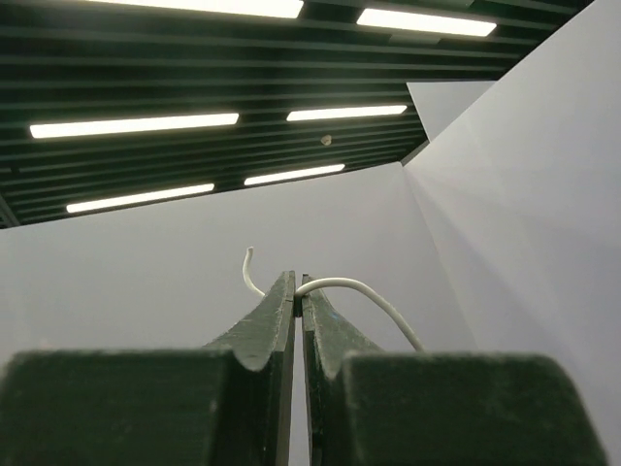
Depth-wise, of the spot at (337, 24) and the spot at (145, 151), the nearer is the spot at (337, 24).
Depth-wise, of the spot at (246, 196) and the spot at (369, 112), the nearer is the spot at (246, 196).
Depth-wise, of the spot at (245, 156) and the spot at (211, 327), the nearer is the spot at (211, 327).
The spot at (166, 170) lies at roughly 2.94 m from the camera.
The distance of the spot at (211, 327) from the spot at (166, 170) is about 2.54 m.
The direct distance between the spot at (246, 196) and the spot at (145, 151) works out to 2.14 m.
